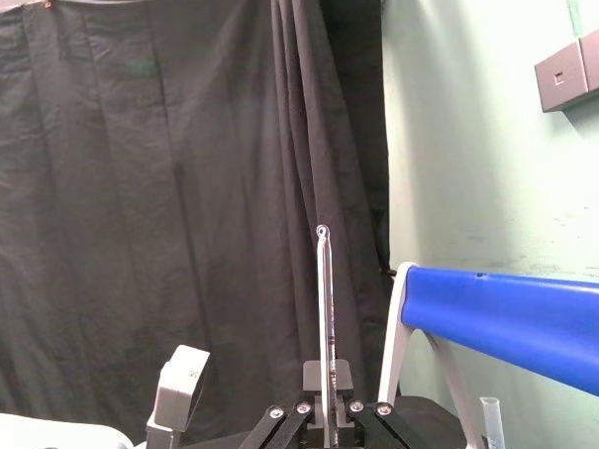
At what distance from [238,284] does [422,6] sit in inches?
36.55

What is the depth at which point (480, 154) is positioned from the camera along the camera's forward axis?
35.31 inches

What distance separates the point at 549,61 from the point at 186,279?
1016mm

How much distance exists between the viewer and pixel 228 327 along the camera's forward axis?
116.0 centimetres

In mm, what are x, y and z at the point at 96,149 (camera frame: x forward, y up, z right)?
(1185, 229, -616)

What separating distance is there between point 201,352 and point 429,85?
1.009 meters

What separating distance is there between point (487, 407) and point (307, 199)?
67.3 centimetres

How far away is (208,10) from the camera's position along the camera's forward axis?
1.200 metres

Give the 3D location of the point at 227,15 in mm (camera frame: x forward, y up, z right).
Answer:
(1195, 638, -221)

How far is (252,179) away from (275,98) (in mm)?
252

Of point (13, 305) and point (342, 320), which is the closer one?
point (342, 320)

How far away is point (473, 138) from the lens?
91.3 cm

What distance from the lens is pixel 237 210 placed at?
46.16 inches

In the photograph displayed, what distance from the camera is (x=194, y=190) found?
1.176 m

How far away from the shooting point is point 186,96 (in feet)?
3.893

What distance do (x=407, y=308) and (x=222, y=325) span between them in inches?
31.62

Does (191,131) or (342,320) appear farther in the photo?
(191,131)

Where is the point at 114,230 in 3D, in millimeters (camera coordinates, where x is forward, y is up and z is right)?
(1175, -18, -558)

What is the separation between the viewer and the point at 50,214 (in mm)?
1181

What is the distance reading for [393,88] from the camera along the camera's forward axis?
4.119 feet

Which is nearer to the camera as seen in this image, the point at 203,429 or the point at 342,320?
the point at 342,320
